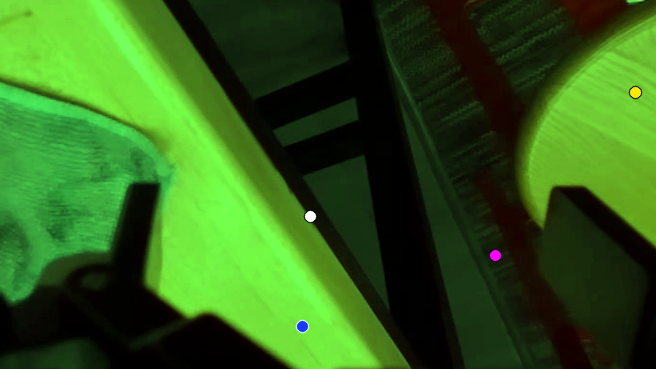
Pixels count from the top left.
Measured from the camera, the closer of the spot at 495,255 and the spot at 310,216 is the spot at 310,216.
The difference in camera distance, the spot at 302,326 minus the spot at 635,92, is -31.4 cm.
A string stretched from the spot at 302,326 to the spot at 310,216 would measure 5.2 cm.
